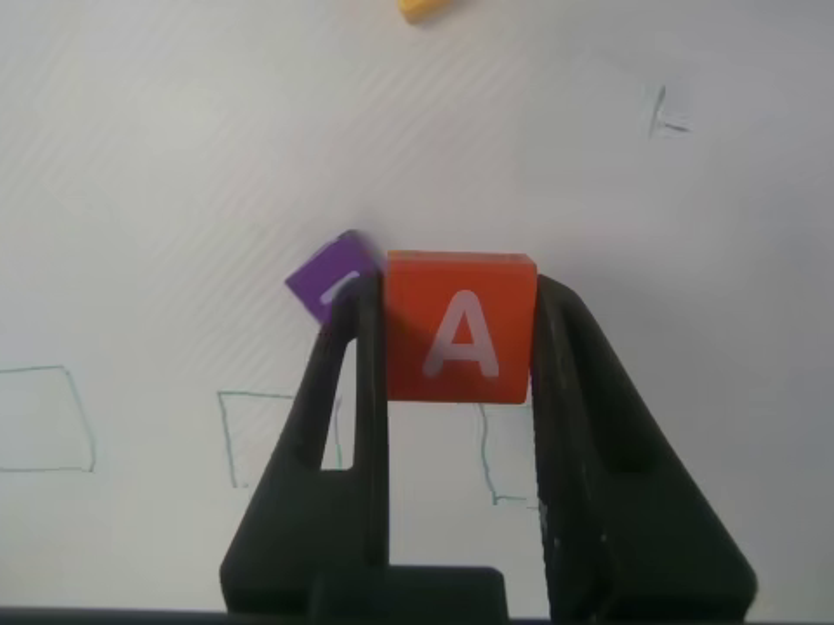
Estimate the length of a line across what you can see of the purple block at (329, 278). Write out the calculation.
Actual size: about 3.2 cm
Opposite edges: (302, 303), (367, 246)
Size in the image = sqrt((367 - 302)^2 + (303 - 246)^2) = 86 px
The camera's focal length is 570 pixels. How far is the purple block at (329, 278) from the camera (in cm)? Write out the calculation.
Depth = focal length * actual size / size in the image = 570 * 3.2 / 86 = 21.2 cm
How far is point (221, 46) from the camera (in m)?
0.204
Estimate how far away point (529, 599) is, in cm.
25.6
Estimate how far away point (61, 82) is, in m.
0.211
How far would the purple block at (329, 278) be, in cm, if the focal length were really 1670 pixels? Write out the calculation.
Depth = focal length * actual size / size in the image = 1670 * 3.2 / 86 = 62.1 cm
